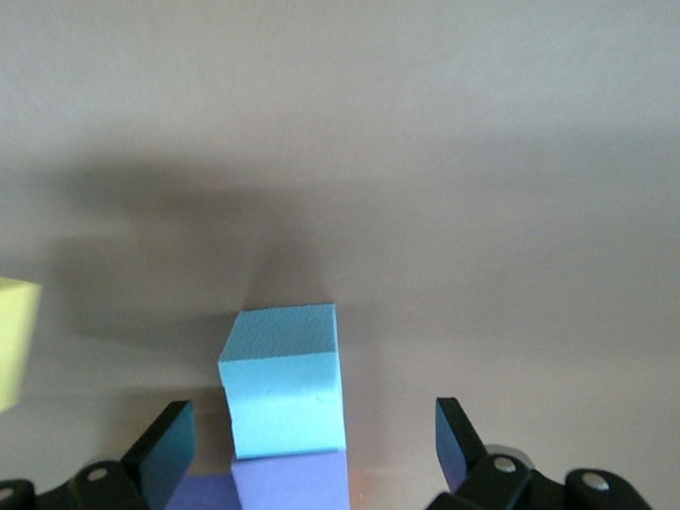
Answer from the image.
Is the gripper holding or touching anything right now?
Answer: No, its fingers are apart and don't appear to be touching anything.
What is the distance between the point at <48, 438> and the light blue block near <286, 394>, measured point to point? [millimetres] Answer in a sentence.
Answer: The direct distance between the point at <48, 438> and the light blue block near <286, 394> works out to 201 mm.
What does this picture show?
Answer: It shows a robot gripper's open black fingers on either side of a light blue block stacked on a purple-blue one, with a bit of something yellow at the left.
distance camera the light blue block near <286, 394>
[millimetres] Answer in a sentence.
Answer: Along the camera's viewing axis, the light blue block near <286, 394> is 206 mm out.
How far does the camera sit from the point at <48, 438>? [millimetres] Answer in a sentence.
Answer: In this image, the depth of the point at <48, 438> is roughly 283 mm.
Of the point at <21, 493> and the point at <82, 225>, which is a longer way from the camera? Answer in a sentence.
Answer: Measured from the camera, the farther of the point at <21, 493> and the point at <82, 225> is the point at <82, 225>.
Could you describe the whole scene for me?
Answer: A light blue block sits on top of a purple-blue block in front of a plain, pale grey surface with soft shadows on it. Part of a yellow object shows at the left edge. Two black gripper fingers reach in from the bottom, one on each side of the stacked blocks.
